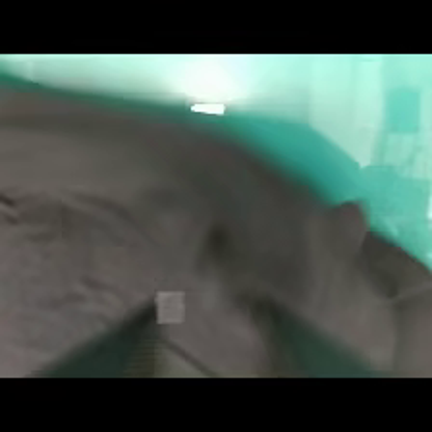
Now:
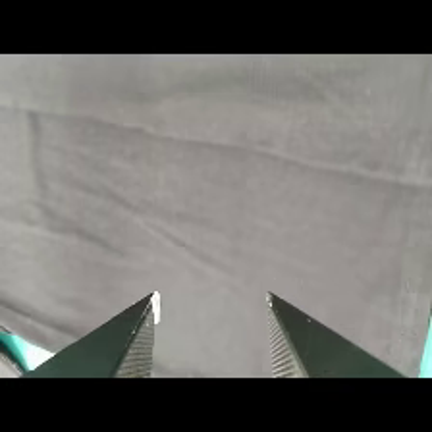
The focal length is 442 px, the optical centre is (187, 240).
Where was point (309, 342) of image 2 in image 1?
on the gripper
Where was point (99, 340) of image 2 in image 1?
on the gripper
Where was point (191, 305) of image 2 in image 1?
out of view
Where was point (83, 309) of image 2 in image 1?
out of view
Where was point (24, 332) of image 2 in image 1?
out of view
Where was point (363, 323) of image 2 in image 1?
out of view
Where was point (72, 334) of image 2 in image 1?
out of view
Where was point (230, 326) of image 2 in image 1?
out of view
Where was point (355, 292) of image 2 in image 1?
out of view
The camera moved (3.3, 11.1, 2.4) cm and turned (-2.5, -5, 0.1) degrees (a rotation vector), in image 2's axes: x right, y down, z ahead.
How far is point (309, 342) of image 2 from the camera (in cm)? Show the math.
Match in image 1: it moves with the camera, so can't triangulate
Depth by eye ≈ 12.0 cm
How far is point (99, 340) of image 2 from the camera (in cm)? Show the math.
Match in image 1: it moves with the camera, so can't triangulate
Depth by eye ≈ 12.5 cm
